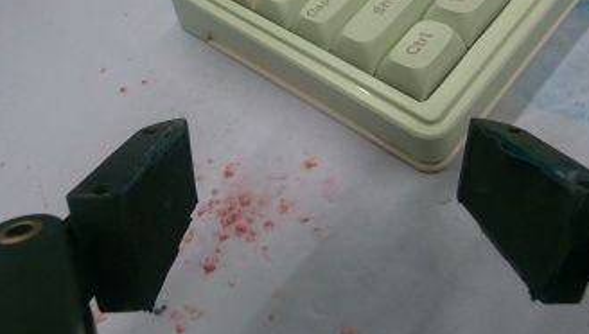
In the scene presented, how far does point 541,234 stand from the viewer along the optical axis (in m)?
0.077

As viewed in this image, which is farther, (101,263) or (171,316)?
(171,316)

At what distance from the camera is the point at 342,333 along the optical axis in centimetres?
11.2

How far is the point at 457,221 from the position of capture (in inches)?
4.56

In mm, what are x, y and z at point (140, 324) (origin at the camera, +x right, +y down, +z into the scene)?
(-52, 54, 134)

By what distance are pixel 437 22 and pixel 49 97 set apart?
0.197m

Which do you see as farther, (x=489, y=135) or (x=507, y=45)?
(x=507, y=45)

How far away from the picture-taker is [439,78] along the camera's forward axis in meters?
0.113

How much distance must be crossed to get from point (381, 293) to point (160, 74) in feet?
0.471

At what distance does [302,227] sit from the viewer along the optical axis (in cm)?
13.1

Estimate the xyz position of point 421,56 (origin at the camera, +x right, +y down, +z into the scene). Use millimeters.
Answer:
(36, -32, 111)

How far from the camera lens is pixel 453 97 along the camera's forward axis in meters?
0.110

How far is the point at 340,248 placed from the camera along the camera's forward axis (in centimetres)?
12.4

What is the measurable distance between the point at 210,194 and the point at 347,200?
2.08 inches

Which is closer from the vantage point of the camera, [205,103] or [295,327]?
[295,327]

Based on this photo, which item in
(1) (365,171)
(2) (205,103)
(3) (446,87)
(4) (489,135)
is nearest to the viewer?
(4) (489,135)

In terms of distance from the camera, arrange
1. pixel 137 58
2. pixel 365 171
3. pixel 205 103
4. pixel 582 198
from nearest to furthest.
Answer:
pixel 582 198 < pixel 365 171 < pixel 205 103 < pixel 137 58

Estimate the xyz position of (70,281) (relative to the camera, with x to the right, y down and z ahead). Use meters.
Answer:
(-0.035, 0.018, 0.061)

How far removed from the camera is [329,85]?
0.418 feet

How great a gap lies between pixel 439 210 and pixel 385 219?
1.7cm

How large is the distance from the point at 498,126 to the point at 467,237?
0.120 feet

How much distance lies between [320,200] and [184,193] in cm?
4.9

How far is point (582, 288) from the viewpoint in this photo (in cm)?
7.5
